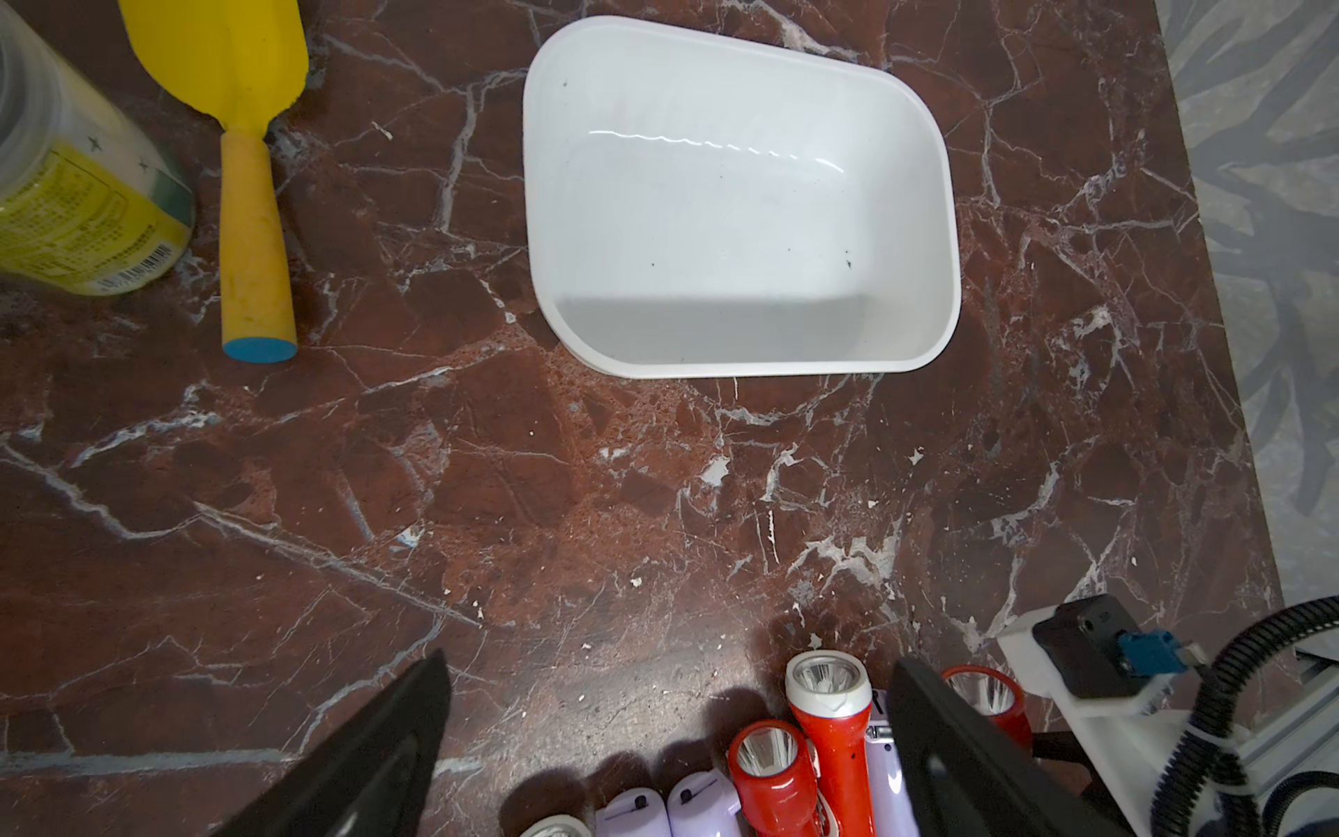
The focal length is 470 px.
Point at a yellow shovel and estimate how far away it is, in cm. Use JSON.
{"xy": [220, 50], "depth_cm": 22.1}
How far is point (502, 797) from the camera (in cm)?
24.6
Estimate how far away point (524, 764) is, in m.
0.250
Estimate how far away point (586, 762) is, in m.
0.259
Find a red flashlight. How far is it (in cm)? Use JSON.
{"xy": [774, 777], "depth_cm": 24.7}
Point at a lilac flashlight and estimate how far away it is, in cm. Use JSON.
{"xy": [704, 800], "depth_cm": 25.1}
